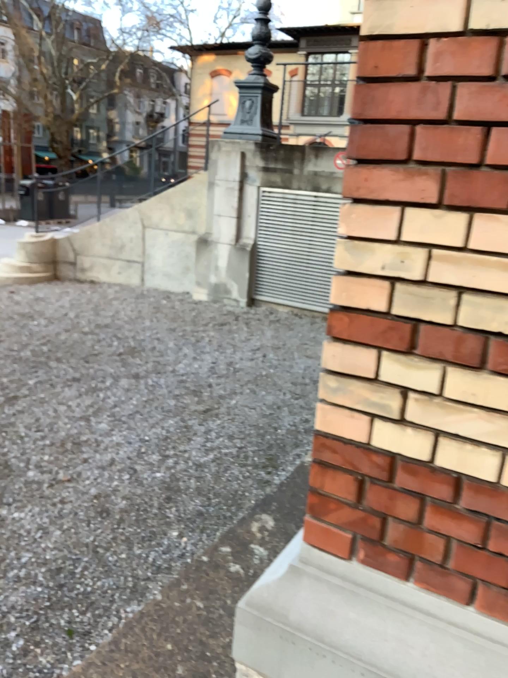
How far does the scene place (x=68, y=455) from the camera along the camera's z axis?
346 cm

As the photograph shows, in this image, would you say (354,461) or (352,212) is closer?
(352,212)

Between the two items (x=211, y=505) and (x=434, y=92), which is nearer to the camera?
(x=434, y=92)

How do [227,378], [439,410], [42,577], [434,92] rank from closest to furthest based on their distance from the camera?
[434,92] → [439,410] → [42,577] → [227,378]

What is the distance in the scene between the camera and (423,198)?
1029 millimetres

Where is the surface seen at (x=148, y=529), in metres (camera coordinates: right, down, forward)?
(-0.52, 0.98, 2.80)

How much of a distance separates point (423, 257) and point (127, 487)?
100 inches

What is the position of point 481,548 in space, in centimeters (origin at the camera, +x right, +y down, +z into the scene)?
(45, 43, 111)

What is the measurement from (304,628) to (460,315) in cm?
77

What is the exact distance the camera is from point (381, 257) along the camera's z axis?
1.09 metres

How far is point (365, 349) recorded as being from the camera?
1146 mm

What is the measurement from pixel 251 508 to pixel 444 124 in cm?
244

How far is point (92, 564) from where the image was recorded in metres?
2.52

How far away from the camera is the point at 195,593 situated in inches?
92.8

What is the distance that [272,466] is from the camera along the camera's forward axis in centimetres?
353

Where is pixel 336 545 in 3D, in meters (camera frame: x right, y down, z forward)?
(0.19, 0.48, 1.27)

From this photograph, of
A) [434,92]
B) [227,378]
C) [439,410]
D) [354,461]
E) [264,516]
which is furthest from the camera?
[227,378]

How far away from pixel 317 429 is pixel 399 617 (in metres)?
0.43

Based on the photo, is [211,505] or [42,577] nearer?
[42,577]

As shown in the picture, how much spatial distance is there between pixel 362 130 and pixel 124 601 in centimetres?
207

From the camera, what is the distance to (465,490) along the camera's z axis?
3.62ft

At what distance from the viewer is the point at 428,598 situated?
3.91ft

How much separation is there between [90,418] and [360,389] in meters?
3.18
